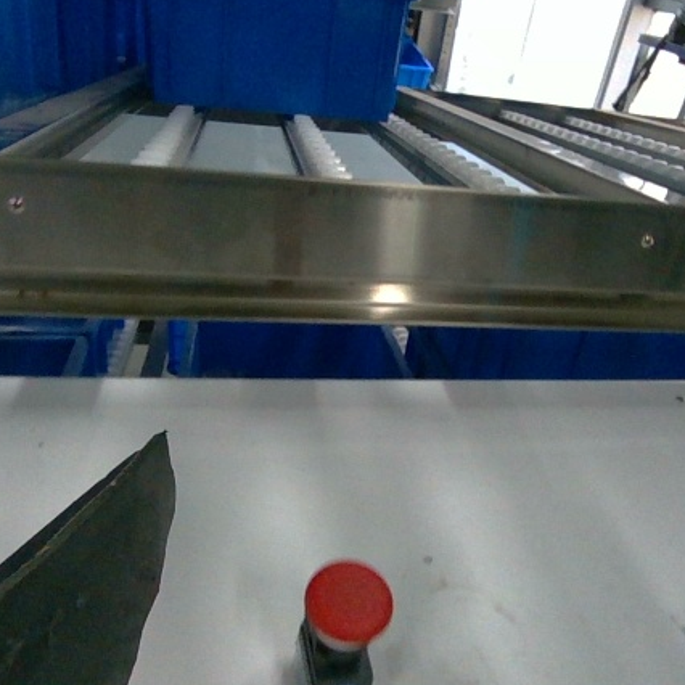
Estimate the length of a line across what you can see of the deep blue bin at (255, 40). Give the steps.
True size ≈ 31.5 cm
Endpoints: (149, 27), (398, 58)
Size in the image = sqrt((398 - 149)^2 + (58 - 27)^2) = 251 px
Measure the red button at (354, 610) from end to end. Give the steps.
True size ≈ 3.6 cm
Endpoints: (317, 573), (378, 635)
Size in the image = sqrt((378 - 317)^2 + (635 - 573)^2) = 87 px
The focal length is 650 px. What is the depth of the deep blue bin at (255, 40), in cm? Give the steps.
Depth = focal length * true size / size in the image = 650 * 31.5 / 251 = 81.6 cm
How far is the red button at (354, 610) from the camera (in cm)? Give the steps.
Depth = focal length * true size / size in the image = 650 * 3.6 / 87 = 26.9 cm
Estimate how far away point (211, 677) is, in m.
0.314
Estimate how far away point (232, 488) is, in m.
0.416
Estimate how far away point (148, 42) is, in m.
0.803
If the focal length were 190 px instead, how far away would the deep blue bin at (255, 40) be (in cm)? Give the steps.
Depth = focal length * true size / size in the image = 190 * 31.5 / 251 = 23.8 cm
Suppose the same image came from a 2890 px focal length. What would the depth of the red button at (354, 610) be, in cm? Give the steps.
Depth = focal length * true size / size in the image = 2890 * 3.6 / 87 = 119.6 cm
